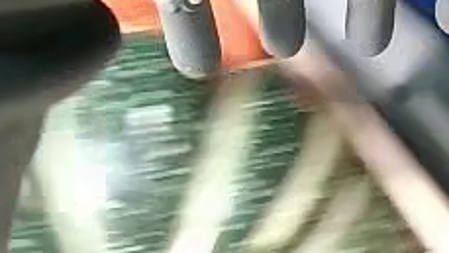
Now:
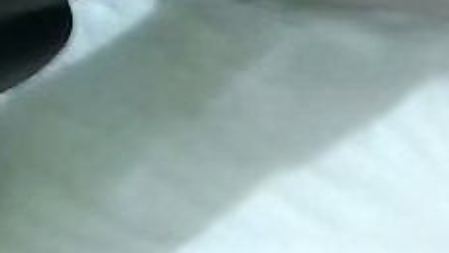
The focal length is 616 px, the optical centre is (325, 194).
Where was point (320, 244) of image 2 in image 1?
out of view
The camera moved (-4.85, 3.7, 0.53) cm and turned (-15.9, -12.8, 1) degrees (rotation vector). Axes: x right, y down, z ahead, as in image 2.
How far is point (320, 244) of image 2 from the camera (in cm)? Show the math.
In image 1: out of view, so can't triangulate
Depth by eye ≈ 9.2 cm
